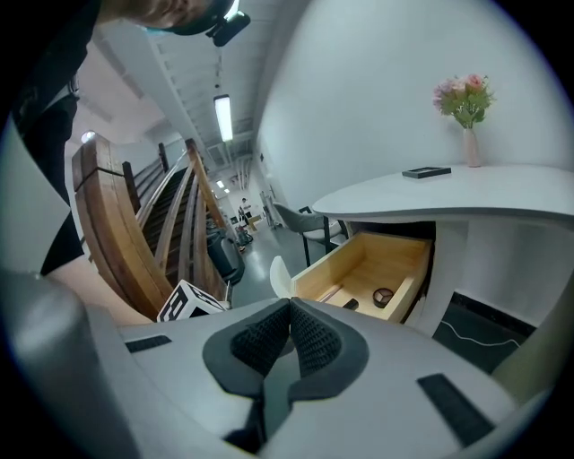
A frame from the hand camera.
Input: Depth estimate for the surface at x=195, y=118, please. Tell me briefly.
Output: The range from the camera to the surface at x=195, y=118 is 1.687 m.
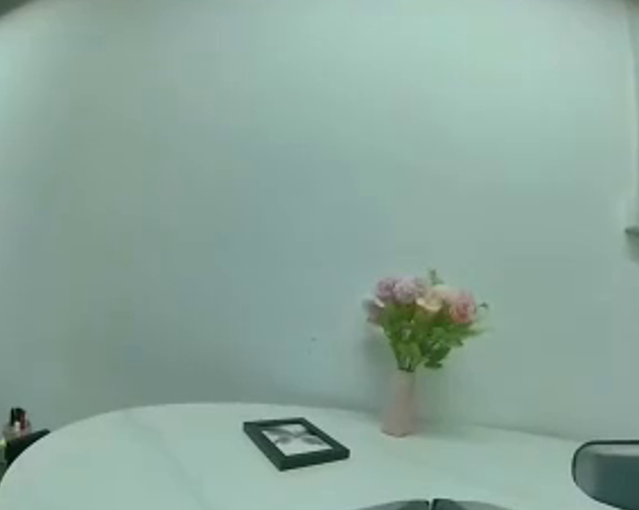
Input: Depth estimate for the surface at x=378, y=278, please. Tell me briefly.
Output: The range from the camera to the surface at x=378, y=278 is 0.801 m.
